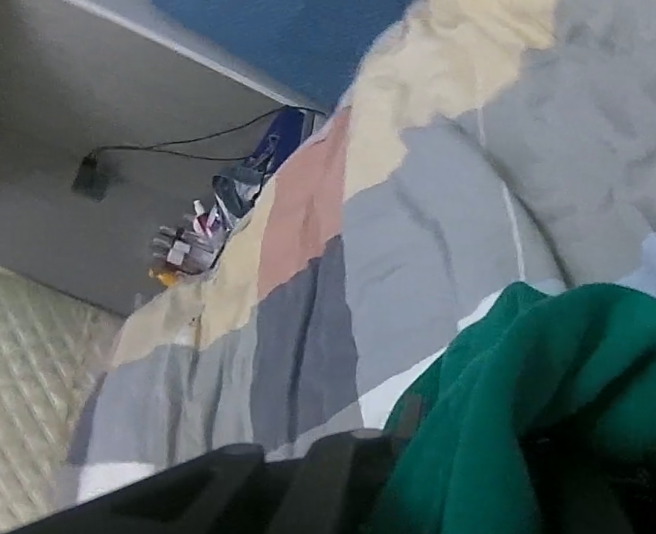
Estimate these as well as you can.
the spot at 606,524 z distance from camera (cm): 6.0
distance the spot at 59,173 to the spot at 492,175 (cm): 143.9
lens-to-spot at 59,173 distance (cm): 144.2
